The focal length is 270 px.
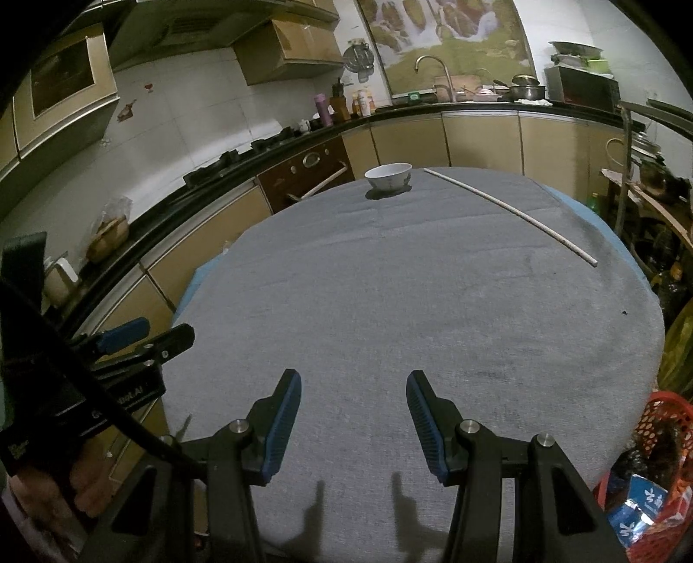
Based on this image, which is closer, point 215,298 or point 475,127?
point 215,298

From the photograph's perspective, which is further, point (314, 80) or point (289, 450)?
point (314, 80)

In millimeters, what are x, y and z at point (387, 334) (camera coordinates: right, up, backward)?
(42, -34, -291)

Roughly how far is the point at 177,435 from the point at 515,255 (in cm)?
51.5

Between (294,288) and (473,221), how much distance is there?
0.325 metres

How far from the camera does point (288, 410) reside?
0.316ft

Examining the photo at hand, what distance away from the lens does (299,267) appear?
45.3 centimetres

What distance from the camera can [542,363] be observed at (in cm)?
20.3

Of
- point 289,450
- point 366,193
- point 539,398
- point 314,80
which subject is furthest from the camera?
point 314,80

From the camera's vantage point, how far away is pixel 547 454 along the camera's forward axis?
0.189 feet

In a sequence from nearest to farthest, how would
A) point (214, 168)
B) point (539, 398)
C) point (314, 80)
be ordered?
point (539, 398) → point (214, 168) → point (314, 80)

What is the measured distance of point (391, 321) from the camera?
0.303 meters

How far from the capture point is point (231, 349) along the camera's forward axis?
0.344 metres

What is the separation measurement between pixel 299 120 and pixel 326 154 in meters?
0.931

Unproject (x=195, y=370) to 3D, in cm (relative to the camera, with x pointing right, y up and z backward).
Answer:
(-22.5, -9.7, -33.3)

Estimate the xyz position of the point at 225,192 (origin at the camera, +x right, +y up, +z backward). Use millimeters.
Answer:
(-305, 272, -559)

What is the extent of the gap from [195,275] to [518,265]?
61.0 cm

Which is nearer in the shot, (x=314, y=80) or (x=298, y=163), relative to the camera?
(x=298, y=163)

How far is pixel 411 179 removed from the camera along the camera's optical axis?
2.133 feet

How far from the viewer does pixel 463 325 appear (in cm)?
26.8

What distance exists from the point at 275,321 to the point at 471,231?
337mm

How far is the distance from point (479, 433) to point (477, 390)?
0.522 ft

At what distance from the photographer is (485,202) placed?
0.455 meters
